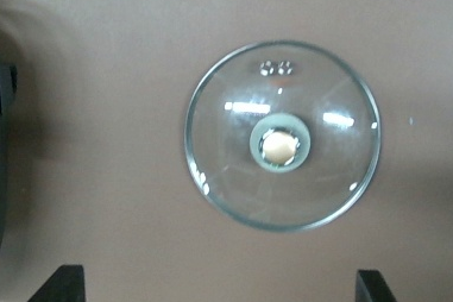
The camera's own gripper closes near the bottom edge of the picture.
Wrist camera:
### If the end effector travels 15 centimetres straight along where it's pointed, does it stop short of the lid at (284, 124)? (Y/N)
Y

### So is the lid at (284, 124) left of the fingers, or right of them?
right

